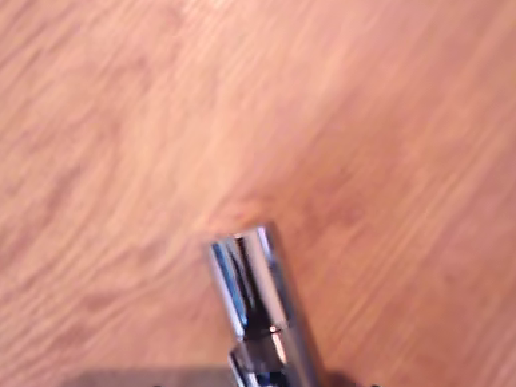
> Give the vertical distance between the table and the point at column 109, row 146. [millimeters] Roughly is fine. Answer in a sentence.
Its height is 0 mm.
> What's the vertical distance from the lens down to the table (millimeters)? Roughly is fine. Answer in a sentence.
The camera is at 140 mm.
